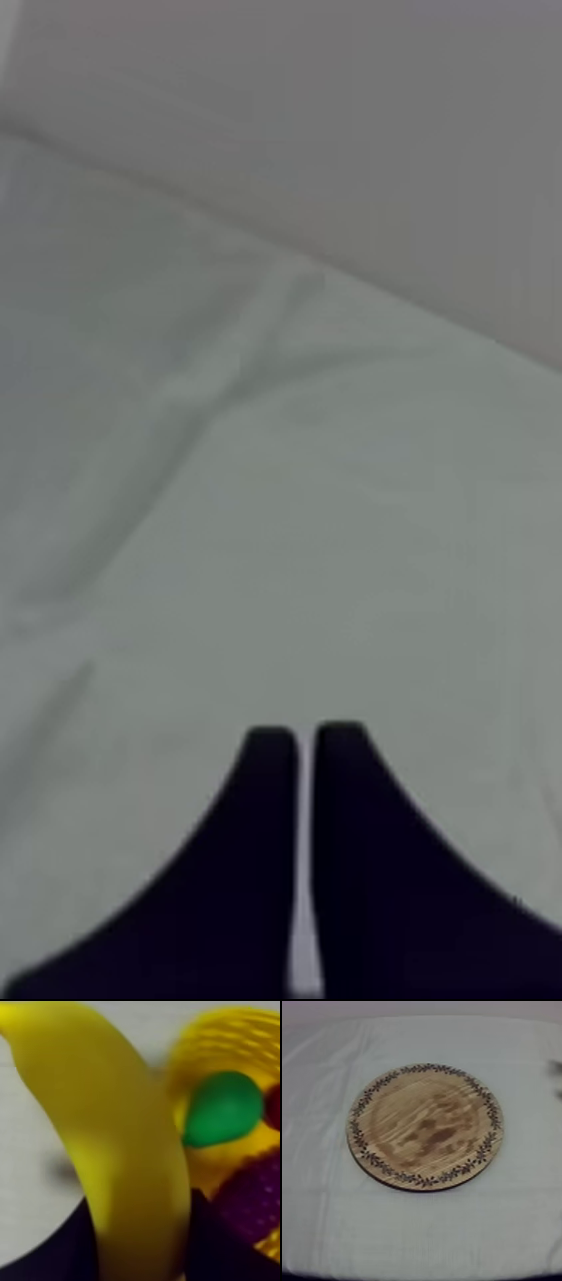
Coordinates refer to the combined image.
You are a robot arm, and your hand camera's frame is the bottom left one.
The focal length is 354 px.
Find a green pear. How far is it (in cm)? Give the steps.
Location: (223, 1107)
Edge pixels: (187, 1113), (263, 1101)
Size in the image = sqrt((263 - 187)^2 + (1113 - 1101)^2) = 77 px
Actual size ≈ 6.6 cm
Distance from the camera = focal length * actual size / size in the image = 354 * 6.6 / 77 = 30.3 cm
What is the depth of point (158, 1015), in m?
0.341
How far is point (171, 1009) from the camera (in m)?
0.342
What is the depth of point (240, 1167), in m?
0.330
